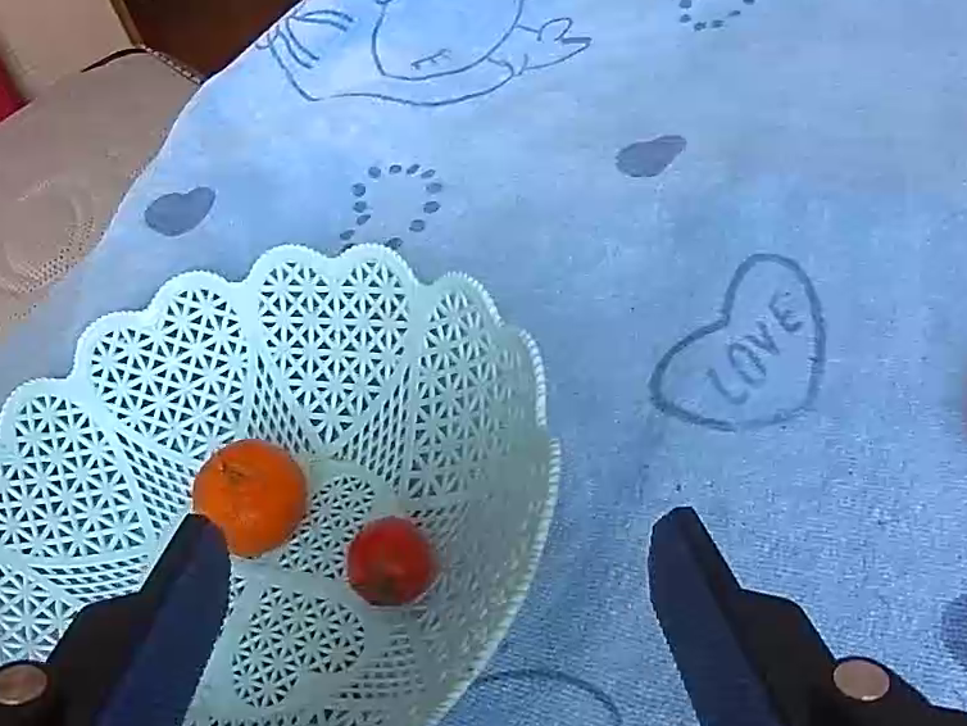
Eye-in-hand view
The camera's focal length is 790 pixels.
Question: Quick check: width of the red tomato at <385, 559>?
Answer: 26 millimetres

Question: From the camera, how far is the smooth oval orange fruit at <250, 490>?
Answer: 242 millimetres

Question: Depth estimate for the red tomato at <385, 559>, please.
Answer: 225 millimetres

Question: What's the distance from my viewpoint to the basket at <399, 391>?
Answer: 278 millimetres

